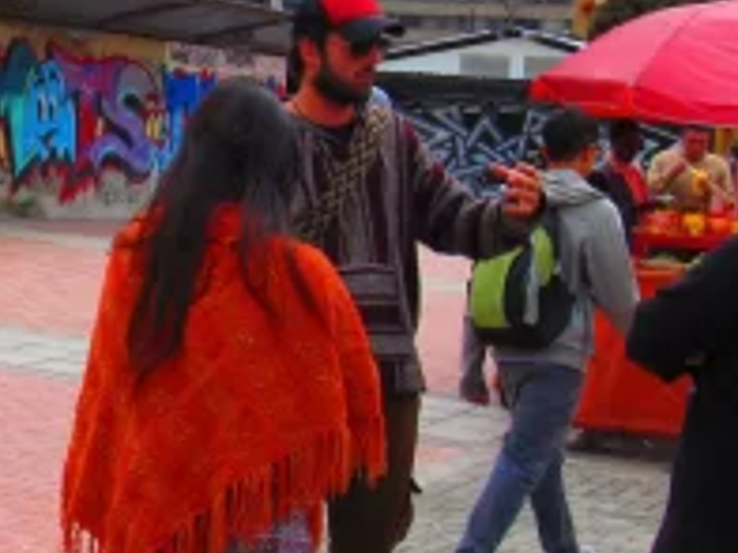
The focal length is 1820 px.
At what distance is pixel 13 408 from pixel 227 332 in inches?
254

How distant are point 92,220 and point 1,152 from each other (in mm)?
1895

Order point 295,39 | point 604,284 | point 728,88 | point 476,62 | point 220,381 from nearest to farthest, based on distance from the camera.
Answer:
point 220,381, point 295,39, point 604,284, point 728,88, point 476,62

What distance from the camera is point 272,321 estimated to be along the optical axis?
289 centimetres

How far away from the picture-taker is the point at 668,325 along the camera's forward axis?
3.08 m

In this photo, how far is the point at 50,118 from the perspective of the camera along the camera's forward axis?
2313 cm

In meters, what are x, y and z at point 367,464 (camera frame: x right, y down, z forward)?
(-0.01, 0.32, 3.10)

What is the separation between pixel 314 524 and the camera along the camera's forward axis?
3.01 metres

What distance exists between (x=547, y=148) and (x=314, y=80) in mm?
2402

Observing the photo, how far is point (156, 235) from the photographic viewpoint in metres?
2.85

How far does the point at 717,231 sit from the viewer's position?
30.9ft

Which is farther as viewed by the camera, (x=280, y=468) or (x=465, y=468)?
(x=465, y=468)

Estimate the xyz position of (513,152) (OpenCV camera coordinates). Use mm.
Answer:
(2021, -1779, 26512)

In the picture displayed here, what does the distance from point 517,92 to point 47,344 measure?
52.6 ft

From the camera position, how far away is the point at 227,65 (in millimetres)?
26903

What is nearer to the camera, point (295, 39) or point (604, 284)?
point (295, 39)

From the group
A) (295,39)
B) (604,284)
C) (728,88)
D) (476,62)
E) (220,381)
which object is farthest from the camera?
(476,62)

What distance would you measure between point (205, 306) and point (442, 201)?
1.57 metres

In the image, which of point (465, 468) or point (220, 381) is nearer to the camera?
point (220, 381)

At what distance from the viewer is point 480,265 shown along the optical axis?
5508mm

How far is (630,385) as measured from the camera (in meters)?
9.39

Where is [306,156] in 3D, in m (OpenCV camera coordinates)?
(-0.14, -0.27, 4.06)

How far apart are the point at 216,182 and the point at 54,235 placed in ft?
58.2
